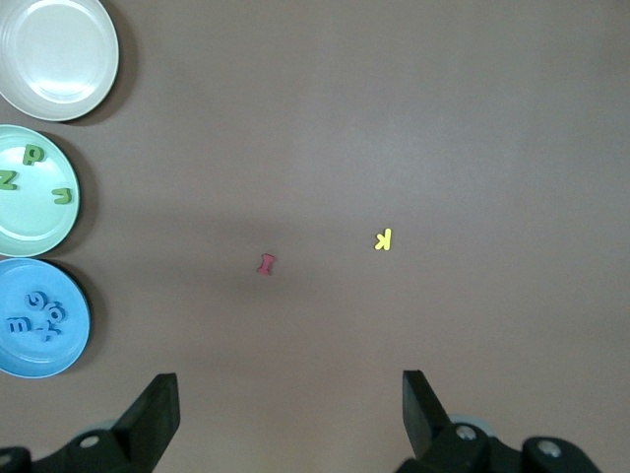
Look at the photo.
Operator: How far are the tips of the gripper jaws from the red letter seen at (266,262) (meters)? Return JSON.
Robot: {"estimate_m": 0.442}
